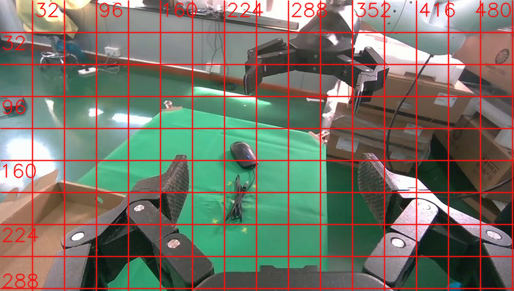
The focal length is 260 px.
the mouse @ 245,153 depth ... 0.734 metres.
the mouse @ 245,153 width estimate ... 0.059 metres.
